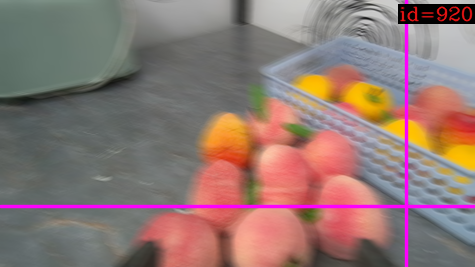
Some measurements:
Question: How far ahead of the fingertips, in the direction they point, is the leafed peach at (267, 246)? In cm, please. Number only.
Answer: 6.7

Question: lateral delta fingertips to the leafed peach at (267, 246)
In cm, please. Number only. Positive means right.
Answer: +0.7

